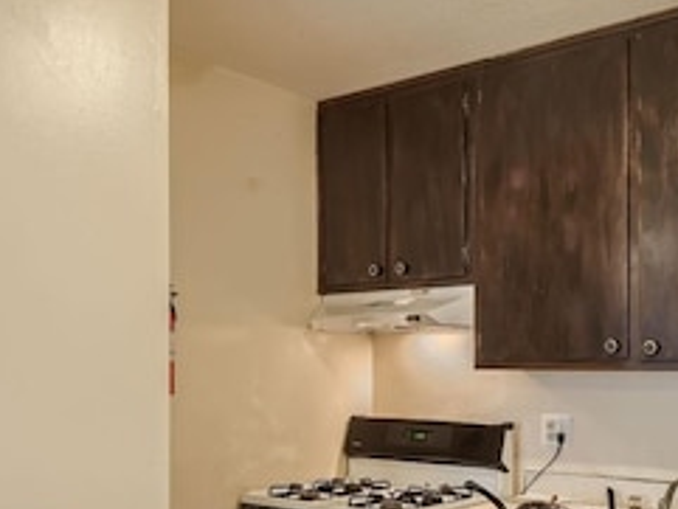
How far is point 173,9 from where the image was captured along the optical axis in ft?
8.49

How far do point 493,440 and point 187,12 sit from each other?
1659 mm

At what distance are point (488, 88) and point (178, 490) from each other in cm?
167

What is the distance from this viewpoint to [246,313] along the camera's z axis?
119 inches

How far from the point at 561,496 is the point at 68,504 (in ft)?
5.44

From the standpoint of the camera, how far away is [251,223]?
121 inches

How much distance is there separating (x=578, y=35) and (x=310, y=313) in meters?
1.41

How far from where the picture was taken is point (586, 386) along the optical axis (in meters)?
2.71

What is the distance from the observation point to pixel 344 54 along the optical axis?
9.34 ft

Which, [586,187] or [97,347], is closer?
[97,347]

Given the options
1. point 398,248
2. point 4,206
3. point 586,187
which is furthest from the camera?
point 398,248

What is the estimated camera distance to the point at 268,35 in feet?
8.96

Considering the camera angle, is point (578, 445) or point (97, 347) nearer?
point (97, 347)

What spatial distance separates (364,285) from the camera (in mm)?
3107

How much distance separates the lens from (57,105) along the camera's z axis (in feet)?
5.86

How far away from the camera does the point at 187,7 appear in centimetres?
257

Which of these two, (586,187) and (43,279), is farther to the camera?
(586,187)

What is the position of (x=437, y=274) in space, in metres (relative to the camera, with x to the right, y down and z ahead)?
(0.35, 0.07, 2.86)

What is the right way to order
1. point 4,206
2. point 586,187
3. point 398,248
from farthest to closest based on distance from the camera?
1. point 398,248
2. point 586,187
3. point 4,206

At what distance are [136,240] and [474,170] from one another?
1.30 meters

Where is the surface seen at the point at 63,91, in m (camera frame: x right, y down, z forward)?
(-0.52, -0.30, 1.80)

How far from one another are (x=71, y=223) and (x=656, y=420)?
1825 millimetres

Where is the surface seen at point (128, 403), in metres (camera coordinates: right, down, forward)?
(-0.43, 0.32, 1.81)
